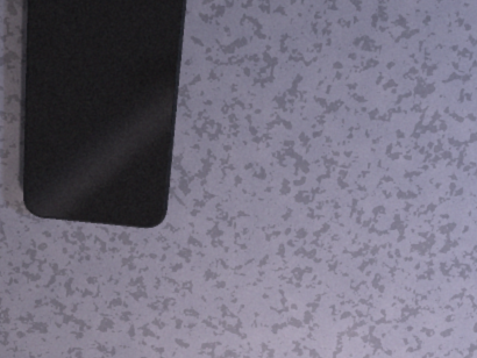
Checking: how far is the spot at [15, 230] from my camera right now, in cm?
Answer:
Roughly 32.6 cm.
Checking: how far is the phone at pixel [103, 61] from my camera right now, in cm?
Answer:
Roughly 29.3 cm.
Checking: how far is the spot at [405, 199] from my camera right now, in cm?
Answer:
Roughly 32.9 cm.
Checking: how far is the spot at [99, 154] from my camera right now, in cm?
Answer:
Roughly 30.6 cm.
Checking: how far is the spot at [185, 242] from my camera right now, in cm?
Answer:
Roughly 33.1 cm.
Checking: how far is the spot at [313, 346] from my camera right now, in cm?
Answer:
Roughly 35.4 cm.
